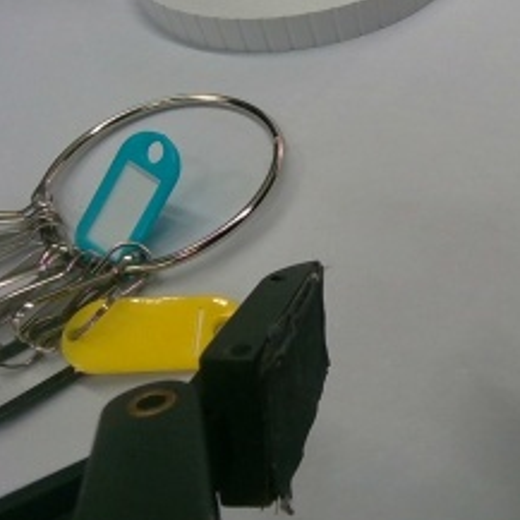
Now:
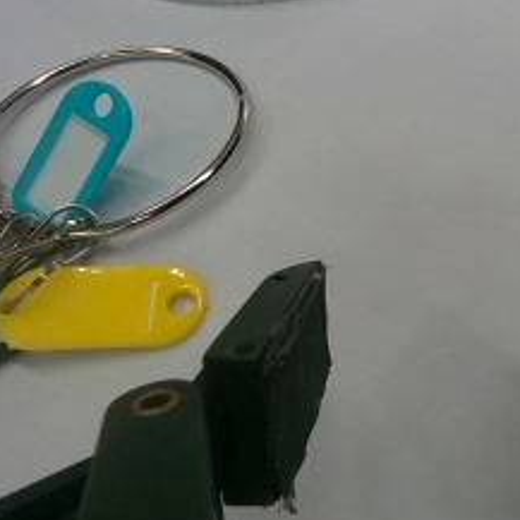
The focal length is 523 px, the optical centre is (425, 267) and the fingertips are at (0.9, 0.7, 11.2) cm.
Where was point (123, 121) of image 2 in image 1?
[172, 165]
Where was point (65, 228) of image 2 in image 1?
[122, 263]
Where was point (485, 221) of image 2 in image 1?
[499, 246]
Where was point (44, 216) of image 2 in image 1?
[104, 253]
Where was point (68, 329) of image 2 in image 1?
[126, 354]
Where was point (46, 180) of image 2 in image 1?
[105, 220]
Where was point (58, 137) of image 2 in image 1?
[116, 182]
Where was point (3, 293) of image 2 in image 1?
[70, 322]
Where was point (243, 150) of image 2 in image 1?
[279, 188]
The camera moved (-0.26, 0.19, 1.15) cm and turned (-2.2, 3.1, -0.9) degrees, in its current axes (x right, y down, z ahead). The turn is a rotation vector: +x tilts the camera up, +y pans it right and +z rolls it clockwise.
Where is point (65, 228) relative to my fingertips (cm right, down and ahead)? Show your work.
Same point in image 1: (122, 263)
Lens distortion: small
Corrected for the turn = (122, 263) rotated by (2.2, -3.1, 0.9) degrees = (83, 237)
Parallax in x = 83 - 65 = 18 px
Pixels from centre = 83 - 425 = -342 px
Depth = (focal length * move right - pixels from centre * move ahead) / parallax = (523 * (-0.26) - (-342) * 1.15) / 18 = (-135.98 - (-393.3)) / 18 = 257.32 / 18 = 14.3 cm
Right of the camera = (x - centre x) * depth / focal length = (65 - 425) * 14.3 / 523 = -9.8 cm
Down from the camera = (y - centre y) * depth / focal length = (228 - 267) * 14.3 / 523 = -1.1 cm
From the fingertips = (right, down, depth) - fingertips = (-9.8, -1.1, 14.3) - (0.9, 0.7, 11.2) = (-10.7, -1.8, 3.1) cm
Would closing now pinch that exact spot? no
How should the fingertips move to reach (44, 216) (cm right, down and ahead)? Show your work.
Same point in image 1: (104, 253)
Lens distortion: small, but the shift is too small to rely on once the turn is undone
Estimated depth ~ 14.4 cm
Right of the camera = (x - centre x) * depth / focal length = (44 - 425) * 14.4 / 523 = -10.5 cm
Down from the camera = (y - centre y) * depth / focal length = (216 - 267) * 14.4 / 523 = -1.4 cm
From the fingertips = (right, down, depth) - fingertips = (-10.5, -1.4, 14.4) - (0.9, 0.7, 11.2) = (-11.4, -2.1, 3.2) cm
Would closing now pinch that exact spot? no
